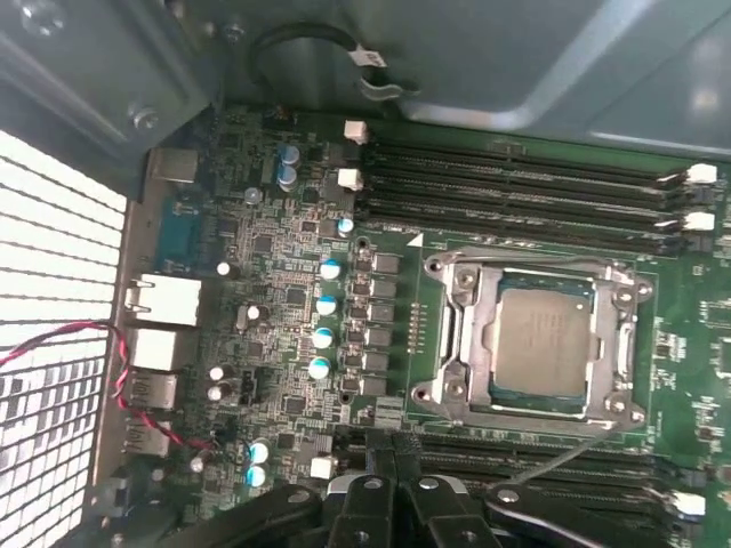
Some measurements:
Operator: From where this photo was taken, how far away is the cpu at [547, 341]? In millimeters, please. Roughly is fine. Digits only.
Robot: 192
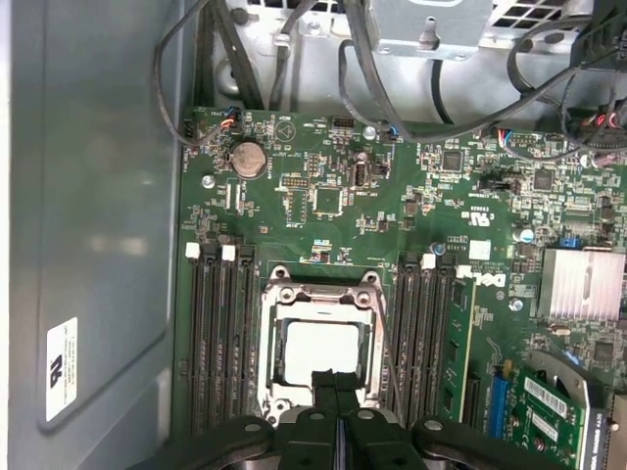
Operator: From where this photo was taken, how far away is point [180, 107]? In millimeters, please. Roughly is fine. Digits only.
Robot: 229
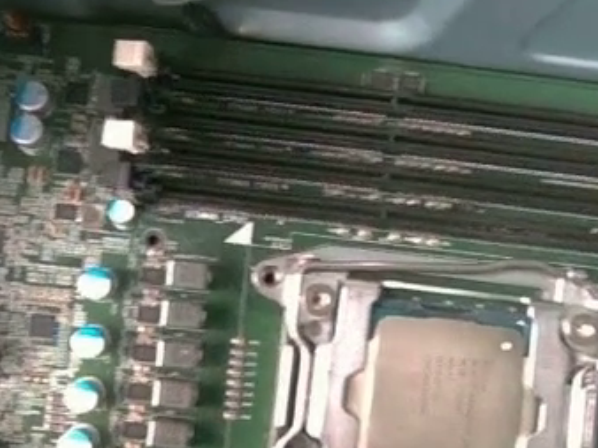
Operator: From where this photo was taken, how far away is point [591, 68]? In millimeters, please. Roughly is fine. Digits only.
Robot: 199
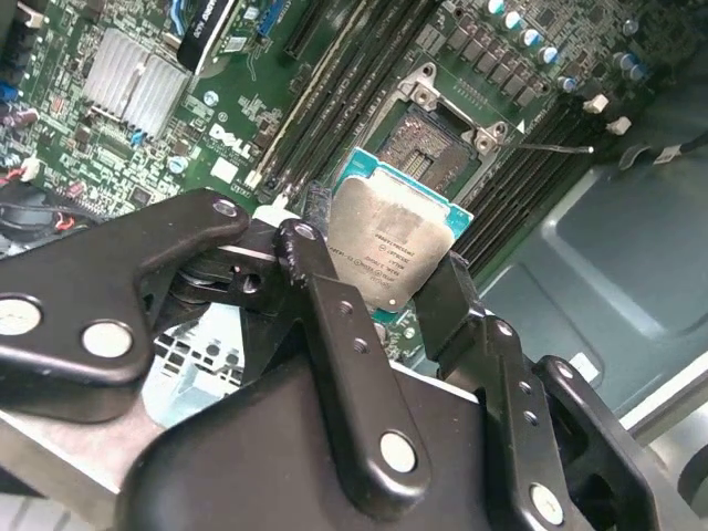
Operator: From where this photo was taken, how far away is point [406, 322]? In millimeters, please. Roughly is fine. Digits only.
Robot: 325
